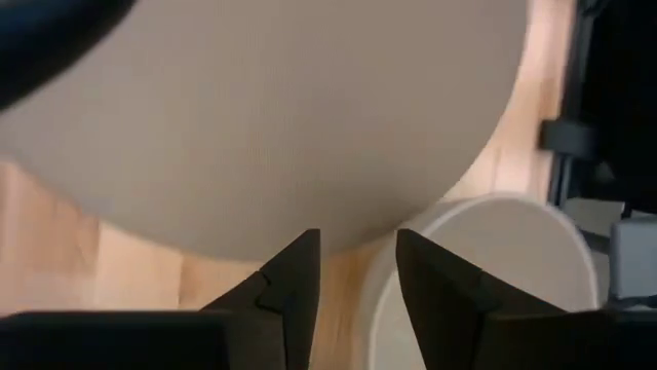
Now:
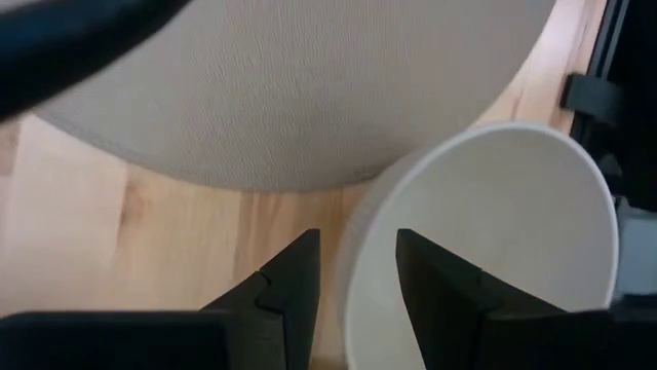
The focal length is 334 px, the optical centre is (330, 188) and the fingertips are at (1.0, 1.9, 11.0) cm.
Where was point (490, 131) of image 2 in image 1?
[479, 202]
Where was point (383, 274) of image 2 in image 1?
[403, 325]
